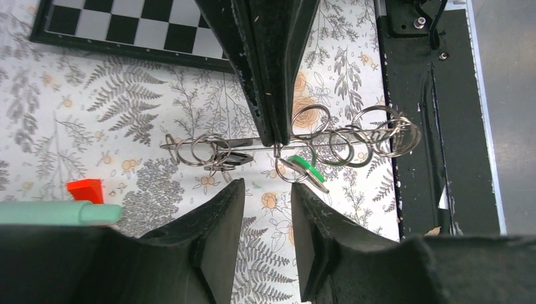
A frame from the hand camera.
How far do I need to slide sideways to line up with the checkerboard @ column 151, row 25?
left 14 centimetres

